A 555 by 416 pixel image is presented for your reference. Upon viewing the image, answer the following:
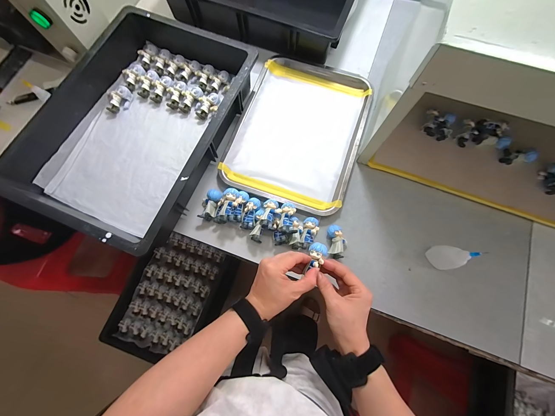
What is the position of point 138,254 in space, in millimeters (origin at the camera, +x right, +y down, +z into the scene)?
(-217, 72, 367)

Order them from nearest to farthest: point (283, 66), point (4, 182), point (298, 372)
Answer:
1. point (298, 372)
2. point (4, 182)
3. point (283, 66)

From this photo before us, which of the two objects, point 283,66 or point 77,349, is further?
point 77,349

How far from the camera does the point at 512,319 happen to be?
42.7cm

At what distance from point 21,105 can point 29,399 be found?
137.2cm

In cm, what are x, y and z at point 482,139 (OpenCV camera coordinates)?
(42.3, -14.2, 48.8)

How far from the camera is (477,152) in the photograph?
499 millimetres

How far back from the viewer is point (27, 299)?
1189 millimetres

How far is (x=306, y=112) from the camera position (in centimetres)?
55.7

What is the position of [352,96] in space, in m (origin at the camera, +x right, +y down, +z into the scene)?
(0.177, -0.261, 0.552)

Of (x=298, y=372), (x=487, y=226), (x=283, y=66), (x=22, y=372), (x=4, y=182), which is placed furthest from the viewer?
(x=22, y=372)

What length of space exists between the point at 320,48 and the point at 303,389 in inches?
25.96

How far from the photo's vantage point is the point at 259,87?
0.541 metres

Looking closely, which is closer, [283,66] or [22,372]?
[283,66]

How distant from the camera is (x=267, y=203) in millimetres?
451

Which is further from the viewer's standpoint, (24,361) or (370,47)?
(24,361)

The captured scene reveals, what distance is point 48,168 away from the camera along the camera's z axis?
46.4 centimetres

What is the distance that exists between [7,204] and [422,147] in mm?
986

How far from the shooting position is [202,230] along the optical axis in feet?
1.553

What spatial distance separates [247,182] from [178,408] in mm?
372

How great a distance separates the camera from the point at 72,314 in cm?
121.0

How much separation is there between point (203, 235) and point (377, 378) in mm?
359

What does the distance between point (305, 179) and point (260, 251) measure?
18.2 cm
